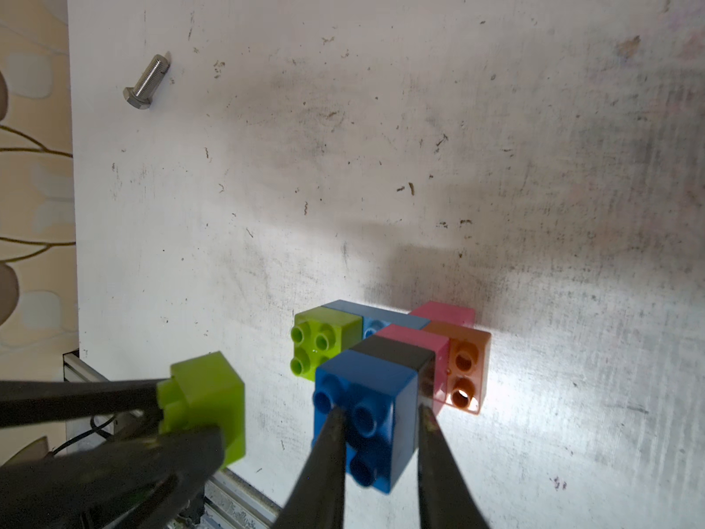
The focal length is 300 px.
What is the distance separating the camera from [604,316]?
14.7 cm

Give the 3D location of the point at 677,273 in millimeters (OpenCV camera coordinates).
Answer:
(160, 4, 129)

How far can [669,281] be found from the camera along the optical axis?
131 millimetres

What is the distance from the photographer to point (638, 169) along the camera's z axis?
0.14m

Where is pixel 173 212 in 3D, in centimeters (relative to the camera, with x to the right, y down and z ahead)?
(-20.3, -5.6, 36.1)

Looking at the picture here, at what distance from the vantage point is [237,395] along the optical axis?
0.14 m

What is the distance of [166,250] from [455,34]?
1.188 feet

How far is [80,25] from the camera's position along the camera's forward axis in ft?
1.55

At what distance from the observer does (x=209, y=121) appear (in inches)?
12.48

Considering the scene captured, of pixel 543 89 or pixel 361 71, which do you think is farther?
pixel 361 71

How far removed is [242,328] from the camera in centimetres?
30.6

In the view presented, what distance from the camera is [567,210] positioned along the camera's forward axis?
0.15 m

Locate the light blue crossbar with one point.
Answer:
(392, 321)

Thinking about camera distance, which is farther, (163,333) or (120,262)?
(120,262)

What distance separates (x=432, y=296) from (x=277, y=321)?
149mm

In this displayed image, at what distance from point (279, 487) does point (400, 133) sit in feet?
1.02

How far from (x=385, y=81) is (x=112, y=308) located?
47.6cm

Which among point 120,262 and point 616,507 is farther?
point 120,262
